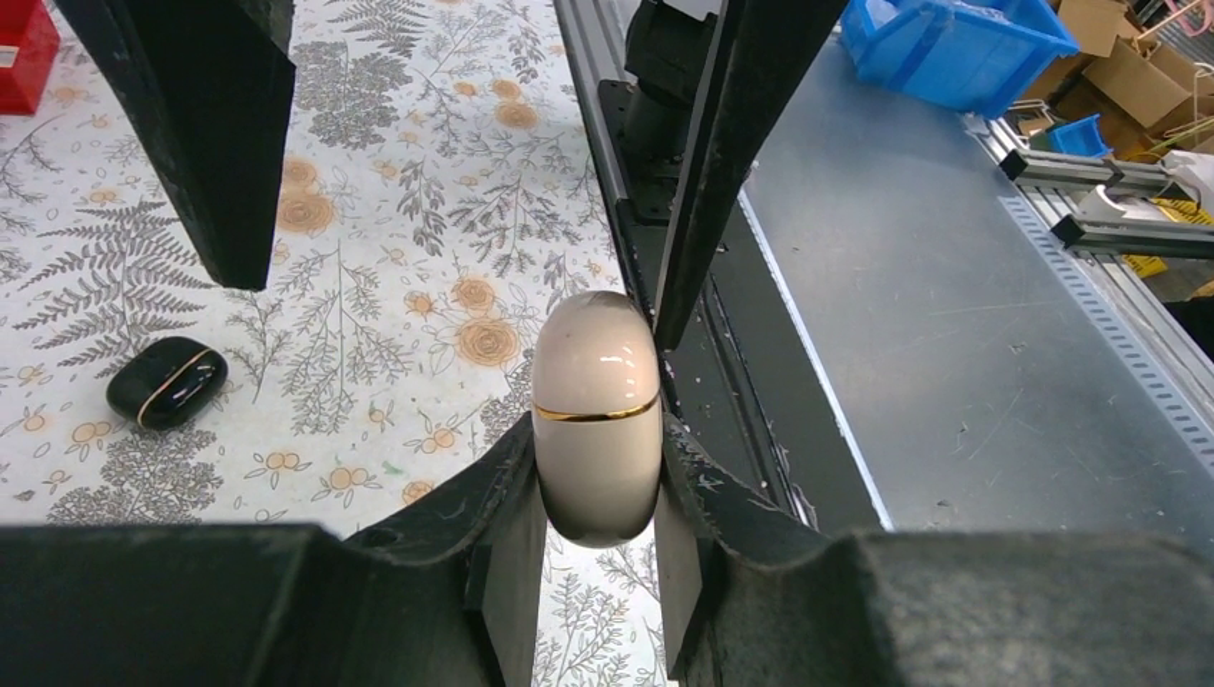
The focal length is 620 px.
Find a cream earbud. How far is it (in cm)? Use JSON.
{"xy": [596, 404], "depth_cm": 9.9}
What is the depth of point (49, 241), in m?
0.382
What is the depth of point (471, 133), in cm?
53.9
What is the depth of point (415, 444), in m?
0.363
